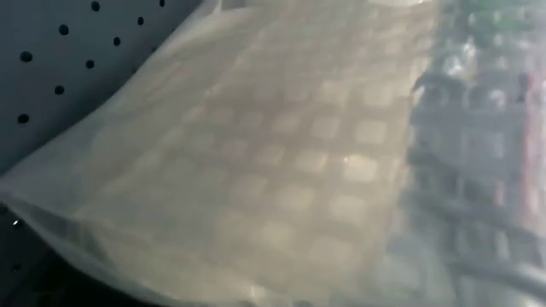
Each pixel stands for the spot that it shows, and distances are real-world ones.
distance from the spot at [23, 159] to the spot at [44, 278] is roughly 8.2 cm
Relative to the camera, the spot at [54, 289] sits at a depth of 18.6 cm.
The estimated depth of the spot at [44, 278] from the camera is 18.8 cm.
